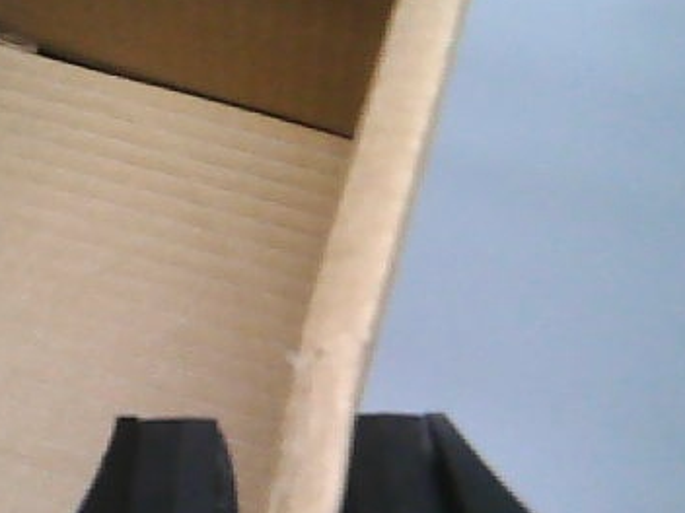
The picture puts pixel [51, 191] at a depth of 31cm.
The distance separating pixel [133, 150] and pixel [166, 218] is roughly 3cm.
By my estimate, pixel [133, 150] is 32cm from the camera.
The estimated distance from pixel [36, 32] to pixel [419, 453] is 26cm.
